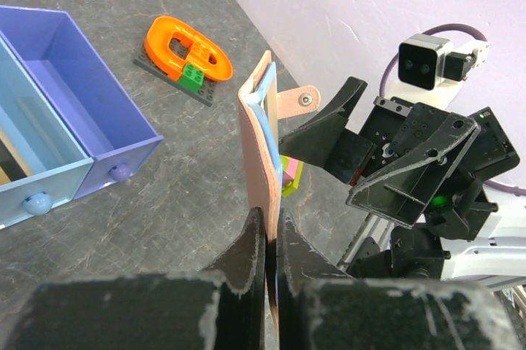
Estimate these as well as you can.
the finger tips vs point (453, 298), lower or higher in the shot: higher
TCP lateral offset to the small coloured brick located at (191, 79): 12.3 centimeters to the left
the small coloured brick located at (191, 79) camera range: 46.7 centimeters
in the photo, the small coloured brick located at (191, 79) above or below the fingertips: above
